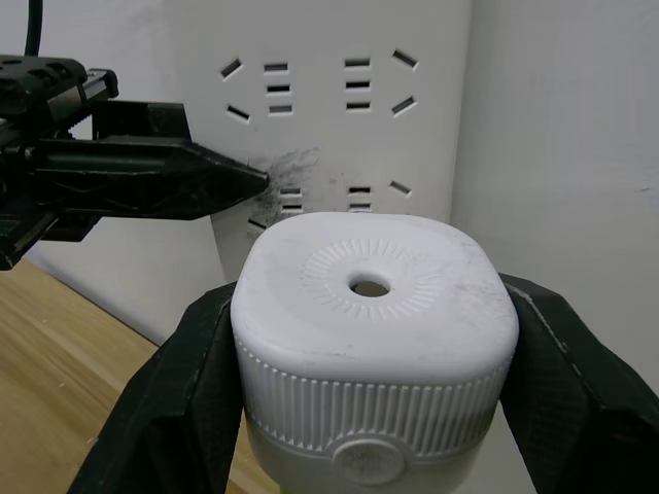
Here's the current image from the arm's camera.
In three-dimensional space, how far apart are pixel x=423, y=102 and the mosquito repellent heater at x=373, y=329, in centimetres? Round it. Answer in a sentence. The estimated distance from the mosquito repellent heater at x=373, y=329 to pixel x=423, y=102 is 9 centimetres.
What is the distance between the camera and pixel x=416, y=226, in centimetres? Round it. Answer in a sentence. Pixel x=416, y=226 appears at a camera distance of 10 centimetres.
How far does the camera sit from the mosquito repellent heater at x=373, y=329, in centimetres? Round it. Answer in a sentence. From where the picture was taken, the mosquito repellent heater at x=373, y=329 is about 7 centimetres away.
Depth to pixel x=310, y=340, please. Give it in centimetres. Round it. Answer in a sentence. Pixel x=310, y=340 has a depth from the camera of 7 centimetres.
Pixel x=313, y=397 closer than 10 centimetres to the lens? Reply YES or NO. YES
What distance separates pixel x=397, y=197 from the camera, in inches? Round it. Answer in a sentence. Pixel x=397, y=197 appears at a camera distance of 6 inches.
